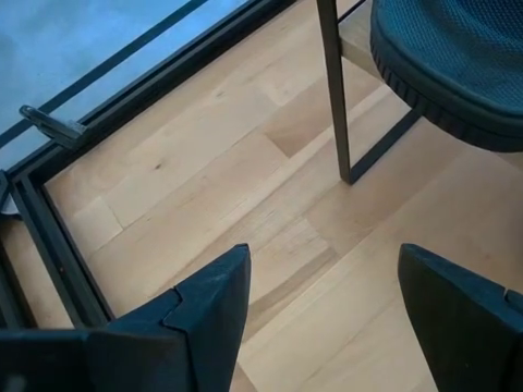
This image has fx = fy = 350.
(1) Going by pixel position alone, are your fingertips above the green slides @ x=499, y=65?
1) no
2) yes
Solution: 1) no
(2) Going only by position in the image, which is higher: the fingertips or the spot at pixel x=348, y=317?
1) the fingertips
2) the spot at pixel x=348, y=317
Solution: 1) the fingertips
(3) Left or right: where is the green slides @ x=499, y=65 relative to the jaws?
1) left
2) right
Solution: 2) right
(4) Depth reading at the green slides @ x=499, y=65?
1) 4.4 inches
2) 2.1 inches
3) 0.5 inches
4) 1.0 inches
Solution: 1) 4.4 inches
